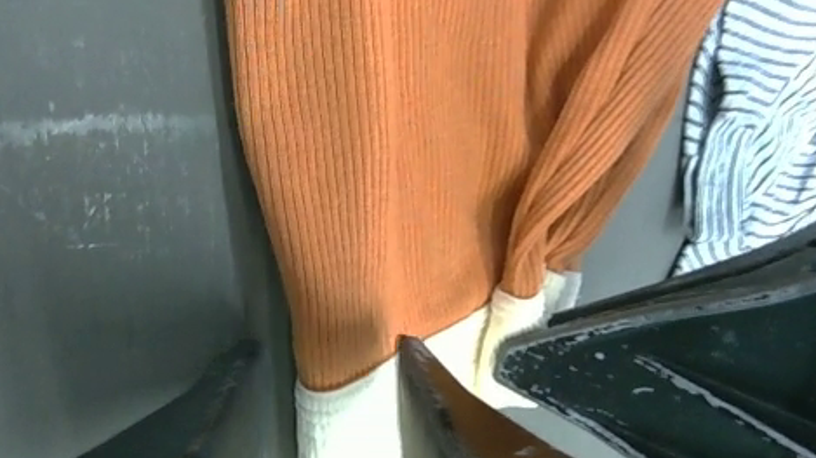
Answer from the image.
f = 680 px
[INFO] finger-to-orange cloth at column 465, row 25 gap: 3 inches
